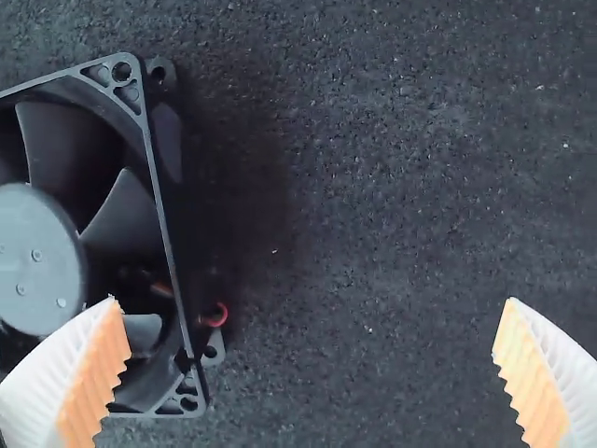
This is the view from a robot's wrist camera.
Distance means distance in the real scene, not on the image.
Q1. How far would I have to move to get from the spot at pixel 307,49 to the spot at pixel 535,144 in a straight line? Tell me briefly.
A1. Roughly 6.9 centimeters.

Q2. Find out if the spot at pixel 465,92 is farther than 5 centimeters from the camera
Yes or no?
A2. yes

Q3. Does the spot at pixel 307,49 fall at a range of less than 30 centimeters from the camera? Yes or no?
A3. yes

